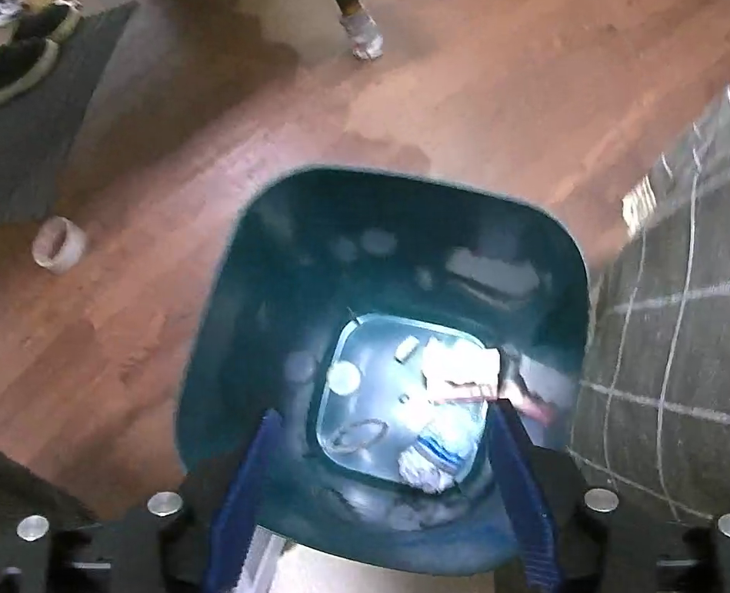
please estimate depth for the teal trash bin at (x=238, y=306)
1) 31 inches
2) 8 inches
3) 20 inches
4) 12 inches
4)
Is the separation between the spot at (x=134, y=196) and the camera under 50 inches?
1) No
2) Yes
2)
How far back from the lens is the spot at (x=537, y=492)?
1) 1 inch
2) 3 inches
2)
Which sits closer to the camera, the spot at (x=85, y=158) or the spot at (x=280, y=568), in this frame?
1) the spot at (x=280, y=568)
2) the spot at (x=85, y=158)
1)
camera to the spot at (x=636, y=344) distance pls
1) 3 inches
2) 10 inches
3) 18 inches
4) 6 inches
4)
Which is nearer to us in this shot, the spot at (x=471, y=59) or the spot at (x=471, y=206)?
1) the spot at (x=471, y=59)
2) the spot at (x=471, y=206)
2)
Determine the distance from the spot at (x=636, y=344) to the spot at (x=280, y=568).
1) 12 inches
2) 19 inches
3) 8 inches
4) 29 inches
2)
